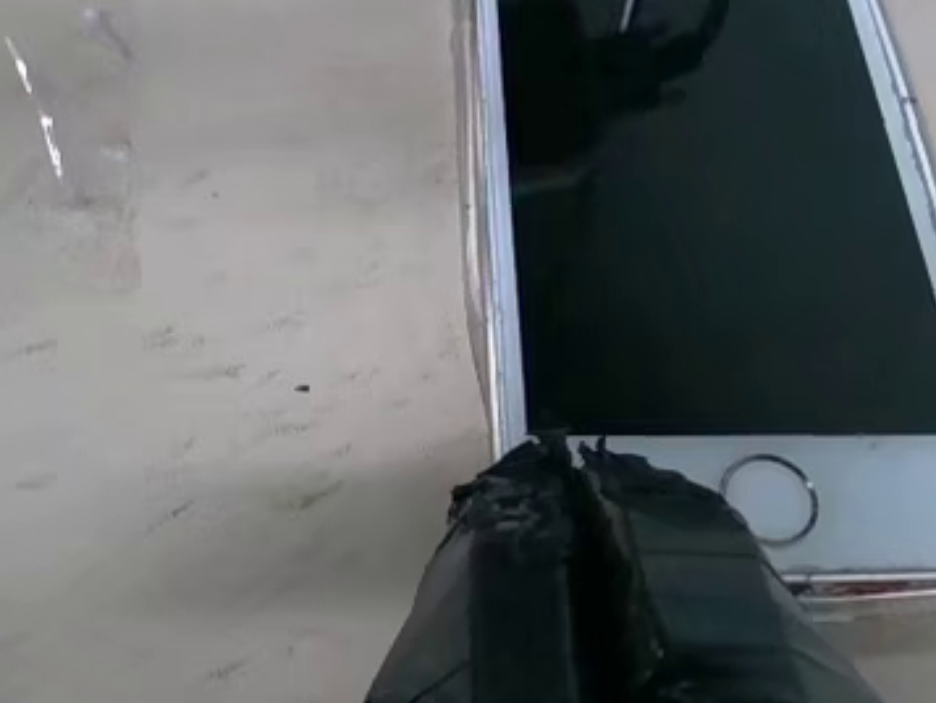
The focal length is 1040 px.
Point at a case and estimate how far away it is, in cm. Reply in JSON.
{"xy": [892, 594], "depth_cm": 11.6}
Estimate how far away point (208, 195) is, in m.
0.14
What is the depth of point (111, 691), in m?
0.11
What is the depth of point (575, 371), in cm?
12.4
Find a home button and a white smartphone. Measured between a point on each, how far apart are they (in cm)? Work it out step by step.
Home button: at (777, 497), depth ≈ 11.9 cm
White smartphone: at (719, 284), depth ≈ 13.0 cm
Gap across the image ≈ 2.6 cm
Depth gap = 13.0 − 11.9 = 1.1 cm
Total distance = √(gap across the image² + depth gap²) = √(2.6² + 1.1²) = 2.8 cm
